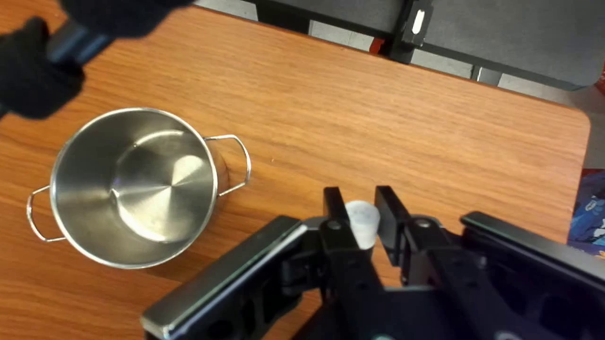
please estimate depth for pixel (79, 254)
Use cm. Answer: 27.4
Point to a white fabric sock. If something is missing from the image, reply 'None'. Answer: None
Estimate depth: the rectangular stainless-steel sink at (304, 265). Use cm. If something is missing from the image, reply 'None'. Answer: None
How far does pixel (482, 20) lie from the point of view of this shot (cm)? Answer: 30.7
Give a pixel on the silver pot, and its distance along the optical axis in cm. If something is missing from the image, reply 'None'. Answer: (136, 189), 27.1 cm
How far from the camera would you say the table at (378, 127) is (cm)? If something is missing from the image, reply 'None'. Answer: 28.1
